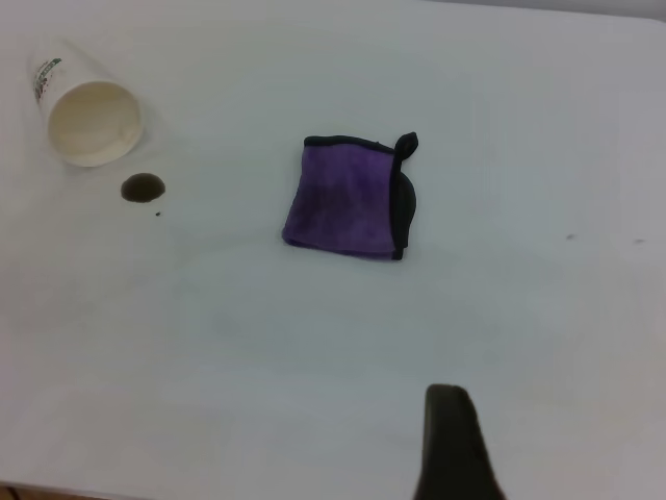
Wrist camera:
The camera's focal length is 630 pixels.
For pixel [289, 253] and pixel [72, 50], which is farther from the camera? That would be pixel [72, 50].
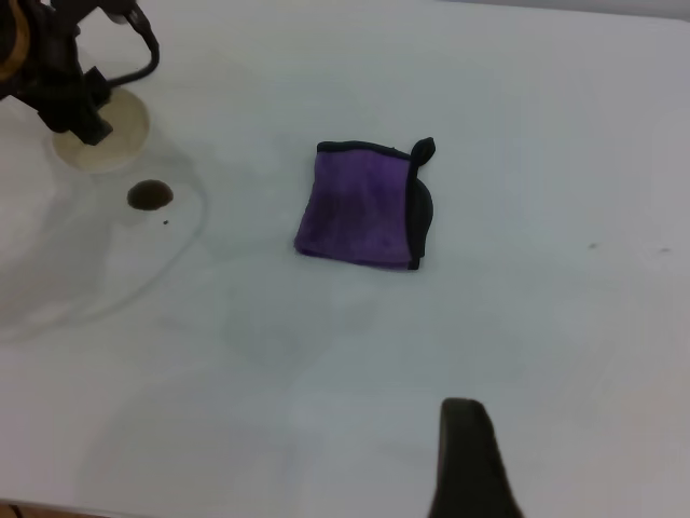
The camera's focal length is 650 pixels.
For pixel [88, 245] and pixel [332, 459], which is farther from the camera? That would be pixel [88, 245].
